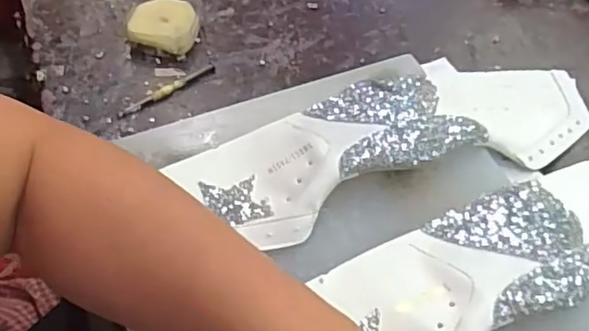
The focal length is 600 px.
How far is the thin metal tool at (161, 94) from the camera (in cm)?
52.3
